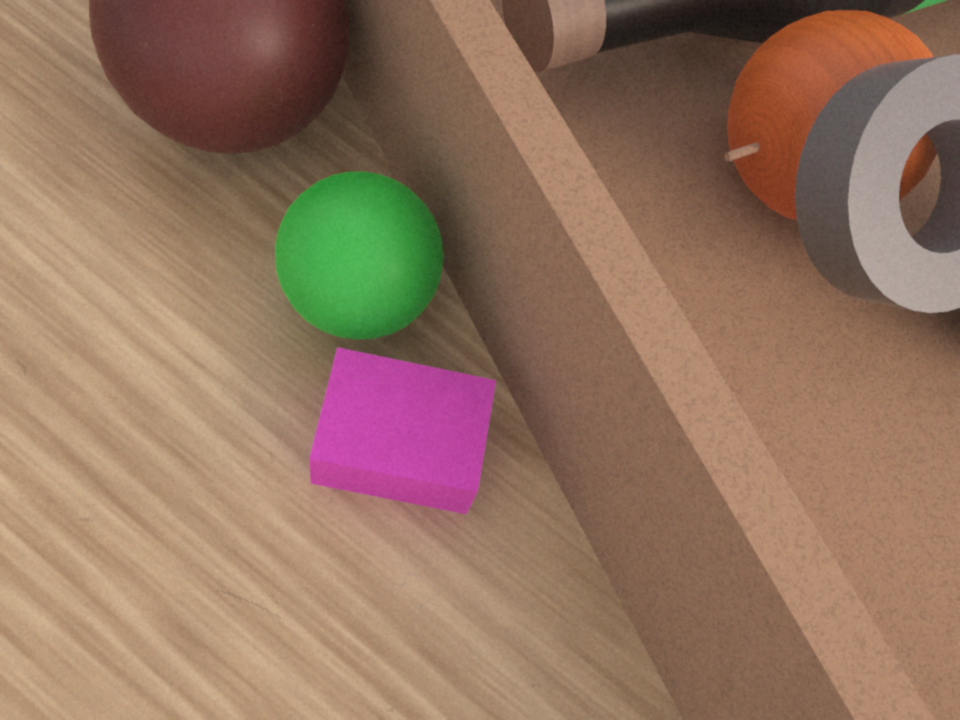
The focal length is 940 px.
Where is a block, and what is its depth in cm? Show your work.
Location: (402, 431)
Edges: (320, 414), (484, 447)
Size in the image = √((484 − 320)² + (447 − 414)²) = 167 px
Real size ≈ 4.0 cm
Depth = focal length × real size ÷ size in the image = 940 × 4.0 ÷ 167 = 22.5 cm
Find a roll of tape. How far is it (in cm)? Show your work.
Location: (867, 185)
Edges: (877, 65), (877, 302)
Size in the image = 302 − 65 = 237 px
Real size ≈ 5.8 cm
Depth = focal length × real size ÷ size in the image = 940 × 5.8 ÷ 237 = 23.0 cm
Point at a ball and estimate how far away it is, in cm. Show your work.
Location: (359, 255)
Edges: (299, 195), (418, 315)
Size in the image = √((418 − 299)² + (315 − 195)²) = 169 px
Real size ≈ 4.1 cm
Depth = focal length × real size ÷ size in the image = 940 × 4.1 ÷ 169 = 22.8 cm
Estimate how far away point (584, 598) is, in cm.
23.4
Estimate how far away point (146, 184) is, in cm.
26.5
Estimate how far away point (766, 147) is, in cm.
25.8
